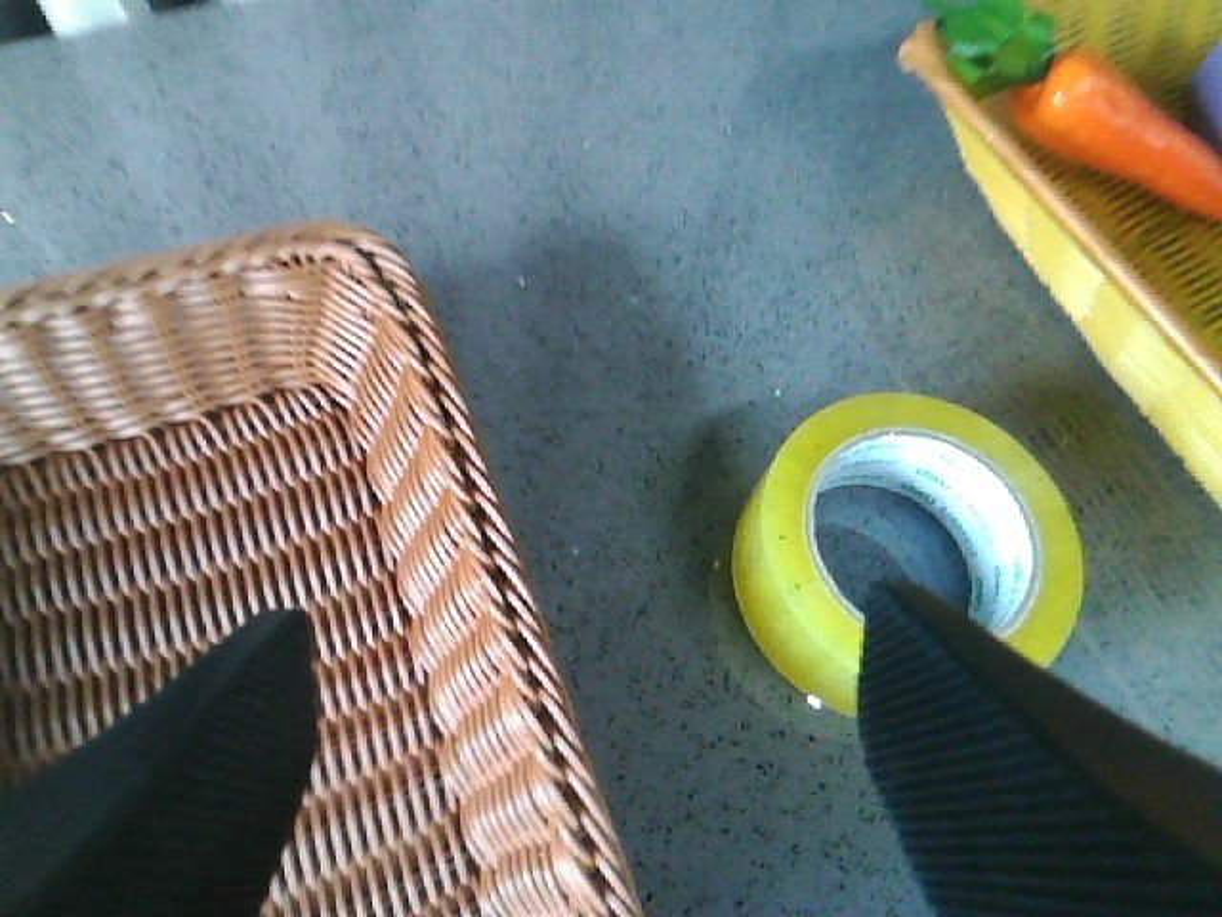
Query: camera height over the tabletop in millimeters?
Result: 346mm
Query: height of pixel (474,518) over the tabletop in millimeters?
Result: 66mm
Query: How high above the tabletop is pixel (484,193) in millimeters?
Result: 0mm
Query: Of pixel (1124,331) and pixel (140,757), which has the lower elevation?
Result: Pixel (1124,331)
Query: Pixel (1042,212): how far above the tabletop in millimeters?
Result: 51mm
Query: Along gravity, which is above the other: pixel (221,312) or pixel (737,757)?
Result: Pixel (221,312)
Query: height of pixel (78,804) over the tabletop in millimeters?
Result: 269mm
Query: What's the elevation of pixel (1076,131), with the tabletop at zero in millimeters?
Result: 48mm
